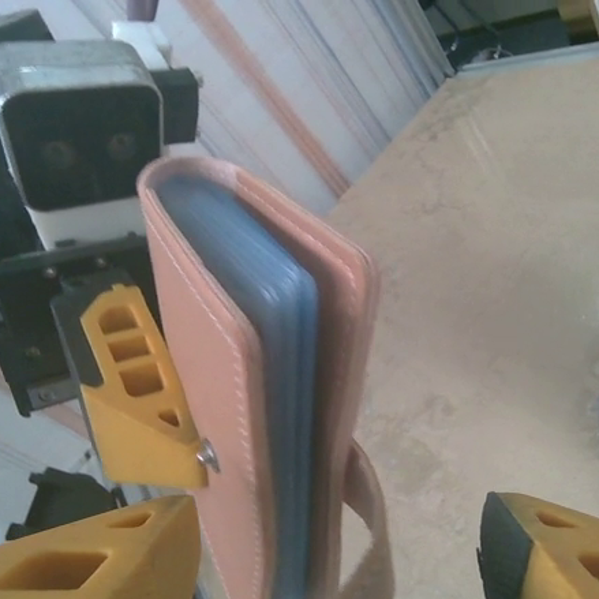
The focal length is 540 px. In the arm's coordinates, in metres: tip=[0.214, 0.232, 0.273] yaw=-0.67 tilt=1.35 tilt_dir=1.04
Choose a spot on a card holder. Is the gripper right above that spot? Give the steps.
Card holder: at (213, 341)
Spot straight below the gripper: (383, 548)
Error right in the image ≈ -0.007 m
Error up in the image ≈ 0.021 m
Image right, in the arm's axes = (cos(yaw), sin(yaw)) = (cos(-0.67), sin(-0.67)) = (0.784, -0.621)
Image up, in the arm's axes = (-sin(yaw), cos(yaw)) = (0.621, 0.784)
Move = error right × image right + error up × image up = -0.007 × (0.784, -0.621) + 0.021 × (0.621, 0.784) = (0.008, 0.021) m
Goal = tip + move = (0.214, 0.232) + (0.008, 0.021) = (0.222, 0.253) m
Length of the move = √(0.008² + 0.021²) = 0.022 m
Lined up (within 0.02 m)? 0.022 ≥ 0.02, so no
